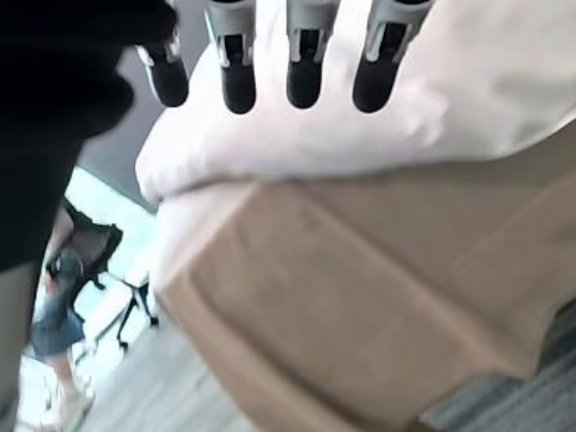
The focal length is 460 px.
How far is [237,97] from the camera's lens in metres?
0.17

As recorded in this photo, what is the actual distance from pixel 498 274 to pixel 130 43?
0.47 metres

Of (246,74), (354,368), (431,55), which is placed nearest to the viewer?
(246,74)

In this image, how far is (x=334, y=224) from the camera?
43.5 centimetres

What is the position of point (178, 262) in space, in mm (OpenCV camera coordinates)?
(-119, 50, 495)

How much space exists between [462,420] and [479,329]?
0.33 metres

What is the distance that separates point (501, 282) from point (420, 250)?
0.290 ft

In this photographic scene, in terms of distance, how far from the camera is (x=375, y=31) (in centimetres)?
13.1

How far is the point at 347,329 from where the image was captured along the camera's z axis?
19.18 inches

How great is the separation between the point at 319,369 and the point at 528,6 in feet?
1.24

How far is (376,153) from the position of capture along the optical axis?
1.219 ft

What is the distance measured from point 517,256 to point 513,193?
0.07 metres

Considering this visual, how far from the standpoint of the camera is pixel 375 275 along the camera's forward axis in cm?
45.7

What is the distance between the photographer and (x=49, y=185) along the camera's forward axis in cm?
6.9

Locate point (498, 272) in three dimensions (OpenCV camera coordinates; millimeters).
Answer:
(196, 52, 472)

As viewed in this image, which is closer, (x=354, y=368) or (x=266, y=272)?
(x=266, y=272)

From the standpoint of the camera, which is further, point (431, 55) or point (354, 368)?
point (354, 368)

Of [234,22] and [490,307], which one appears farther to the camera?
[490,307]

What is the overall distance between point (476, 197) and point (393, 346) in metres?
0.17

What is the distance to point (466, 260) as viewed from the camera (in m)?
0.46

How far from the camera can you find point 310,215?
0.43 metres

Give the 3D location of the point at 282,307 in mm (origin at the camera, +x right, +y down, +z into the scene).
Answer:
(-7, 92, 479)

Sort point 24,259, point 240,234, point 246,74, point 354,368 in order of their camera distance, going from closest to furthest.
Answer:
1. point 24,259
2. point 246,74
3. point 240,234
4. point 354,368
